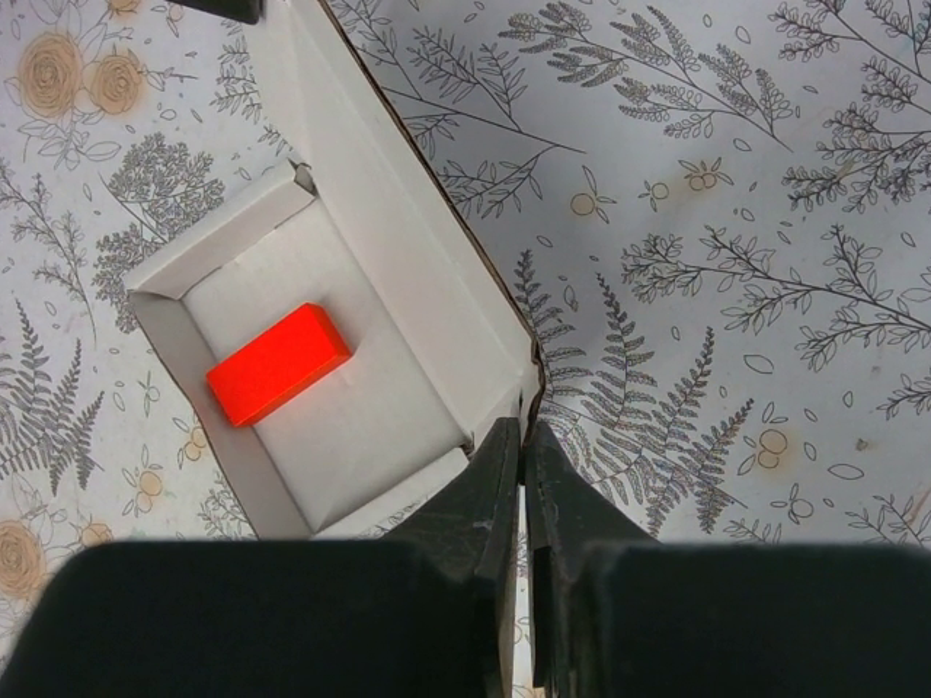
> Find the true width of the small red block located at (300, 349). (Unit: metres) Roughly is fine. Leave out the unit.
0.03
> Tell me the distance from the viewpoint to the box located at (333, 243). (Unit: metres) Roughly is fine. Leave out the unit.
0.25
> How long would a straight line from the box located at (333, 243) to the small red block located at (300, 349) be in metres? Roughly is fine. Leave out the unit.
0.05
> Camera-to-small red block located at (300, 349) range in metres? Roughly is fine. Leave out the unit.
0.24
